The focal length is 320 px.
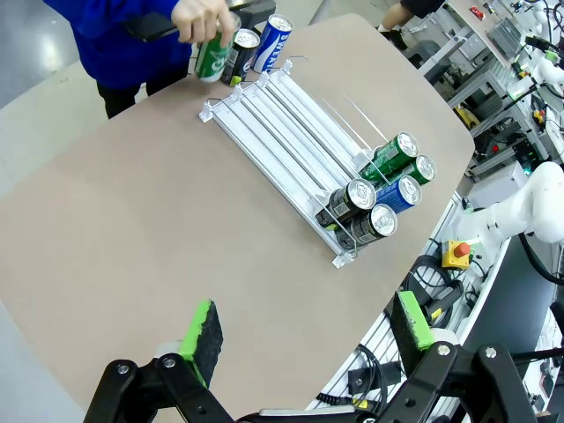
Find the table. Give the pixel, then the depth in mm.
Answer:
[132,256], 448 mm

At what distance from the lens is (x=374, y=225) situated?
47.3 cm

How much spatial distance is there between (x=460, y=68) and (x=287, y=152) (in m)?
3.014

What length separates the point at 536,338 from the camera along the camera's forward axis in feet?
2.735

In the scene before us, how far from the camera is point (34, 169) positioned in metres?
1.177

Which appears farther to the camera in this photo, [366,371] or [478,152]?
[478,152]

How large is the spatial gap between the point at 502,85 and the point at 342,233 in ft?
6.655

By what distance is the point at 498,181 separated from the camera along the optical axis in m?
1.847

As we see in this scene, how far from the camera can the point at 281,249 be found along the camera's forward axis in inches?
21.26

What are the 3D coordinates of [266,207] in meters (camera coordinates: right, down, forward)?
(-0.026, -0.014, 0.553)

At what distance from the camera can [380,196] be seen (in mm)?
535

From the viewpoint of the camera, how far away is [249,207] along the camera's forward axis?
54.2 cm

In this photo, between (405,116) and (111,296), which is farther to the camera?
(405,116)

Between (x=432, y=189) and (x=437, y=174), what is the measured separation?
5.9 cm

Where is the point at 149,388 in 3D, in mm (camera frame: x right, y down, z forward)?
(-44, 57, 89)

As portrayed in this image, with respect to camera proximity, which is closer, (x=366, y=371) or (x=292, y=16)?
(x=366, y=371)

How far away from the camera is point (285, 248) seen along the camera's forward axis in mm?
544

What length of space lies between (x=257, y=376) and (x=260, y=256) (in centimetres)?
19.6
